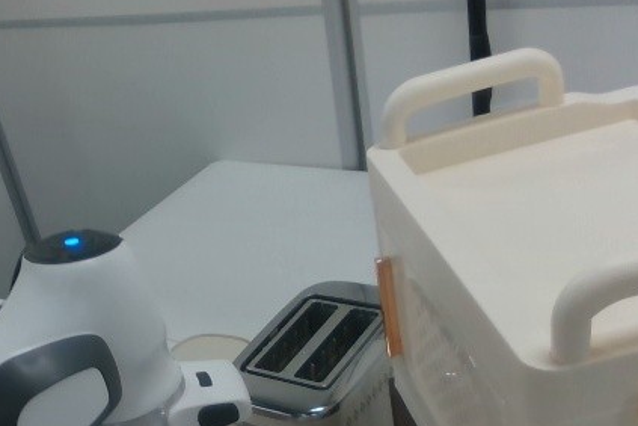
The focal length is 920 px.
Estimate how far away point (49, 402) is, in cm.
59.4
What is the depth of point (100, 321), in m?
0.622
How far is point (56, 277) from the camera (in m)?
0.607
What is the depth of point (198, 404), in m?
0.686
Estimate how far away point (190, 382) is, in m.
0.704
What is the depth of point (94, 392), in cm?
61.5
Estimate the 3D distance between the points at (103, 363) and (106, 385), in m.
0.015
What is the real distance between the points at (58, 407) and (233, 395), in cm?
15.2
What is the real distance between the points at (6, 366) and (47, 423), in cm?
4.6
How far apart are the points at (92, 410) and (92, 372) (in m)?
0.027
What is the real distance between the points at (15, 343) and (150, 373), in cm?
10.9
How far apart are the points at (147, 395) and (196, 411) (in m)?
0.045
